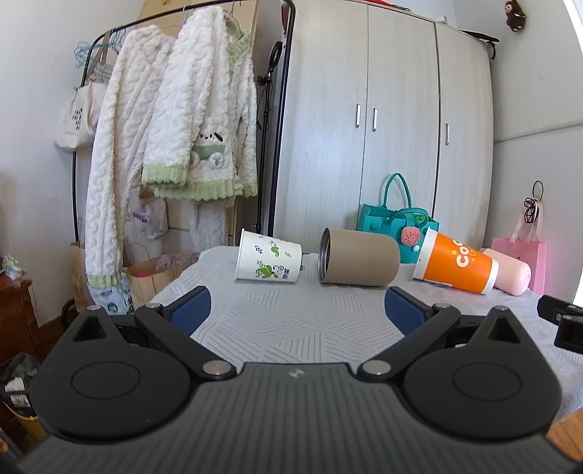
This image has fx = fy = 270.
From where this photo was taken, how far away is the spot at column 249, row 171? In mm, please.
1005 millimetres
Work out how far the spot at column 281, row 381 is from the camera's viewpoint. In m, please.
0.055 metres
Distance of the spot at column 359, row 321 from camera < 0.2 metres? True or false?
False
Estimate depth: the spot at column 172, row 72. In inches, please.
23.2 inches
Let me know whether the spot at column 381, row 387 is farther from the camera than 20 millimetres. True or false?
True
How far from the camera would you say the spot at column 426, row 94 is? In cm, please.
102.2 centimetres
